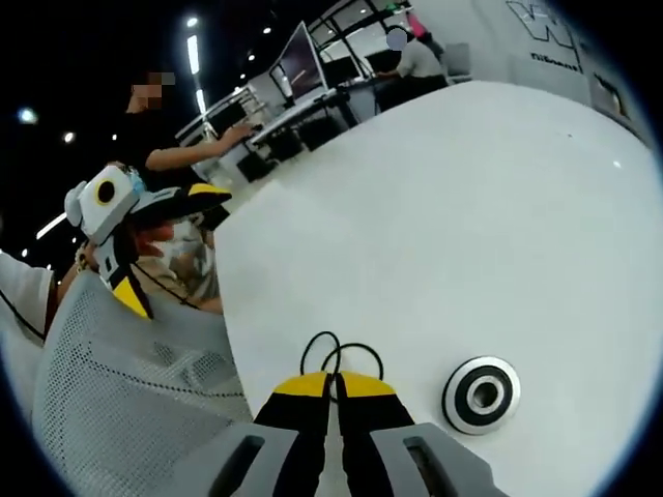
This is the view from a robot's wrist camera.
Give me the range from the camera to the metal wheel at <481, 391>.
a) 2.9 inches b) 1.4 inches
=> a
What's the depth of the spot at <260, 173> in this frame?
a) 79.3 inches b) 132.9 inches c) 222.8 inches
=> b
depth of the spot at <422, 352>
a) 3.2 inches b) 9.9 inches c) 6.8 inches d) 4.7 inches
=> d
